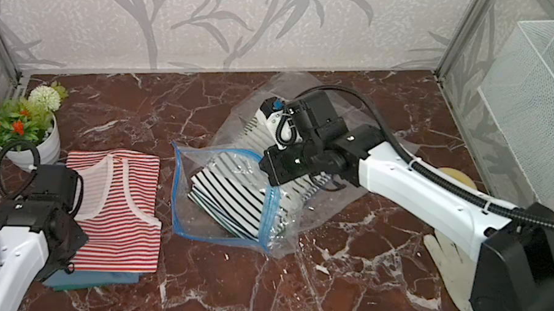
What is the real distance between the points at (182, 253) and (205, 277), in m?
0.067
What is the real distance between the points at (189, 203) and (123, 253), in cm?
17.7
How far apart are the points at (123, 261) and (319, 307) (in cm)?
37.8
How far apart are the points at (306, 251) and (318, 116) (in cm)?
36.5
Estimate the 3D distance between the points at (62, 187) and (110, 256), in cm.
23.8
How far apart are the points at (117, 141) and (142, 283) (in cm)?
35.2
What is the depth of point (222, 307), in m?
0.847
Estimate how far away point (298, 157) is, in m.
0.737
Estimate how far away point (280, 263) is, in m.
0.900
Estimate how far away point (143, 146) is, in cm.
108.2
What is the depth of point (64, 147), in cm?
107.1
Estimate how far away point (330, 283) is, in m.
0.873
